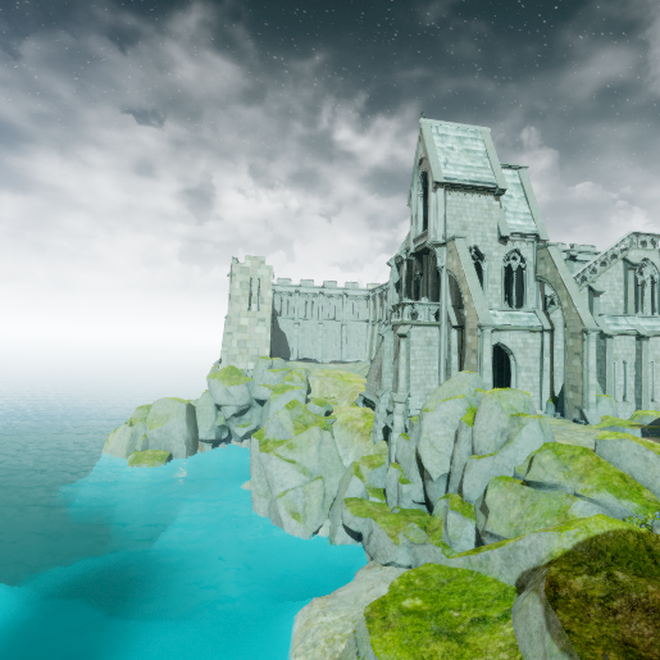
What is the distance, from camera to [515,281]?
31.4 m

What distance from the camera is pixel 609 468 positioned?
13.8 meters

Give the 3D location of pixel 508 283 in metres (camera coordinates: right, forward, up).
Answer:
(14.12, 31.86, 3.68)

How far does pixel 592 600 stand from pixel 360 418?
28155 millimetres

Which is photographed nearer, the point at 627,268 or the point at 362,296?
the point at 627,268

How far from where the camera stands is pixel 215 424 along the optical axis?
148 feet

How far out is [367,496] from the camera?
990 inches

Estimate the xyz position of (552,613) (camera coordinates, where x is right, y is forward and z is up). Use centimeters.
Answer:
(235, 430, -298)

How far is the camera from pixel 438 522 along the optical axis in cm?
1930

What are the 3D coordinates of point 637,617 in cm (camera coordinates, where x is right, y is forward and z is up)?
(311, 409, -290)

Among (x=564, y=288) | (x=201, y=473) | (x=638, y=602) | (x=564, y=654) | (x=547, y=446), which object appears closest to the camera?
(x=564, y=654)

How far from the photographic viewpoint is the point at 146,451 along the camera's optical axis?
40780 mm

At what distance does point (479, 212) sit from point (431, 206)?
368cm

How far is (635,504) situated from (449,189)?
2179 cm

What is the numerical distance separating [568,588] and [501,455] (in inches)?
536

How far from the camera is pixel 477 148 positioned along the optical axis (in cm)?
2962

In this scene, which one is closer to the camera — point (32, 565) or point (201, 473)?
point (32, 565)

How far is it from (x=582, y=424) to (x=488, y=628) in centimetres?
2324

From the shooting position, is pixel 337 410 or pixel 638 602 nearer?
pixel 638 602

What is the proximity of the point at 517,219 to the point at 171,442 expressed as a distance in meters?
37.0

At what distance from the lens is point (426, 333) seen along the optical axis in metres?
28.0

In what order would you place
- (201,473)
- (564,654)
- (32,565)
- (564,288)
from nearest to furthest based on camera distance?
(564,654)
(564,288)
(32,565)
(201,473)

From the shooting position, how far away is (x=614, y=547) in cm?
495
